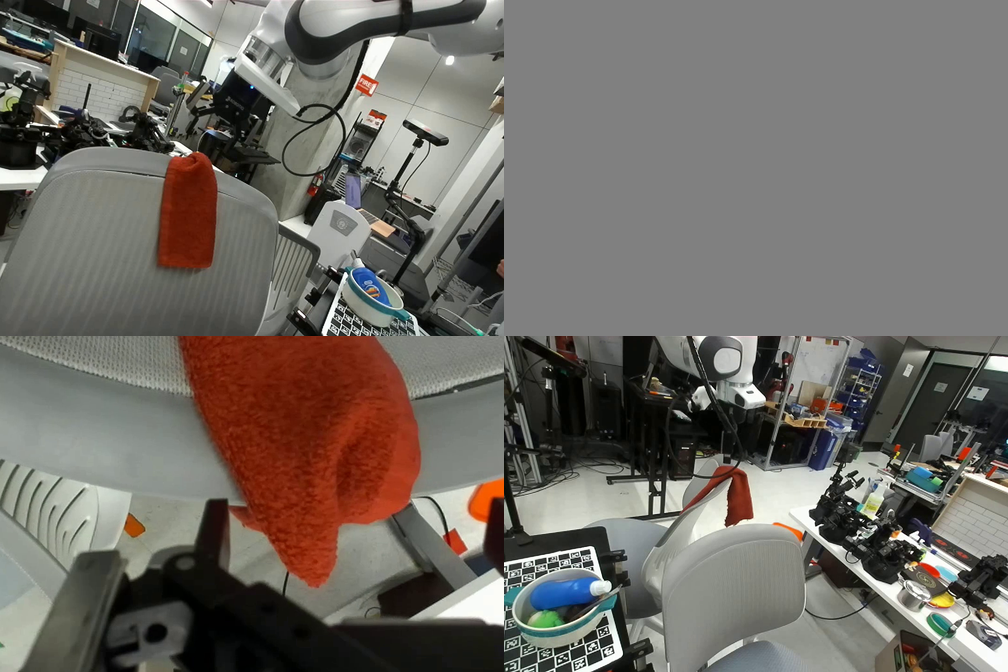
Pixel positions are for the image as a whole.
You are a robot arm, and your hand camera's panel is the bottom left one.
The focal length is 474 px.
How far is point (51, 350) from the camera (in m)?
0.202
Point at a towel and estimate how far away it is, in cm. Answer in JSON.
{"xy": [289, 375], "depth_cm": 21.0}
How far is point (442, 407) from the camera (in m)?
0.238
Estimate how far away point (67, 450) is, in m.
0.193
